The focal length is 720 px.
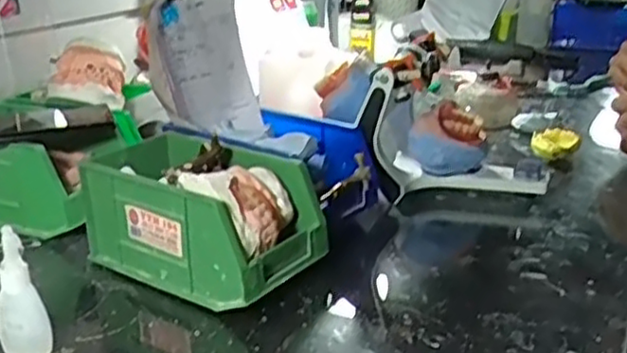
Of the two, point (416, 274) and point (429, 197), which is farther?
point (429, 197)

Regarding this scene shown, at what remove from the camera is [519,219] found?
695 mm

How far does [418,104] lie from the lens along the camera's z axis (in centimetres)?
110.6

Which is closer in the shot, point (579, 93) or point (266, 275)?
point (266, 275)

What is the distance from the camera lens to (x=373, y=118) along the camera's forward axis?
0.65 m

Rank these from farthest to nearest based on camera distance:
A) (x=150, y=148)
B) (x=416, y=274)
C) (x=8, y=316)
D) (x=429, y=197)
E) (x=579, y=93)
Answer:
(x=579, y=93) → (x=429, y=197) → (x=150, y=148) → (x=416, y=274) → (x=8, y=316)

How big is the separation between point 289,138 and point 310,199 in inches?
4.16

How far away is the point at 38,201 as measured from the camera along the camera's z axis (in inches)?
24.08

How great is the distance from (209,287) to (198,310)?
21 millimetres

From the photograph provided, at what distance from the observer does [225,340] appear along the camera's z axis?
0.48 meters

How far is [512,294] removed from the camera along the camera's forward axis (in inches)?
20.77

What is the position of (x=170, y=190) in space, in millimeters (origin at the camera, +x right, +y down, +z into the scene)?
(-101, 10, 510)

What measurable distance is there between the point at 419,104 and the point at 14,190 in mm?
651

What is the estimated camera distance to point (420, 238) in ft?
2.26

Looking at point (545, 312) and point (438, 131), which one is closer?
point (545, 312)

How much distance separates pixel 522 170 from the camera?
2.254ft

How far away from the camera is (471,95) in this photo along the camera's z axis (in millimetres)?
934

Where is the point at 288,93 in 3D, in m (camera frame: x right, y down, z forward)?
(-0.032, -0.106, 0.918)

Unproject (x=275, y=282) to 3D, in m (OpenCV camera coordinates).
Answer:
(-0.028, 0.076, 0.518)

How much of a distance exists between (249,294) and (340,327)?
6.6cm

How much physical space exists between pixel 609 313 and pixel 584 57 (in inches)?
38.76

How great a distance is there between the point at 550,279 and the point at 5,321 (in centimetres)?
38.6

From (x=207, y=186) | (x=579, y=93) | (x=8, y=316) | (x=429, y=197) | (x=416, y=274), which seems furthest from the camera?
(x=579, y=93)
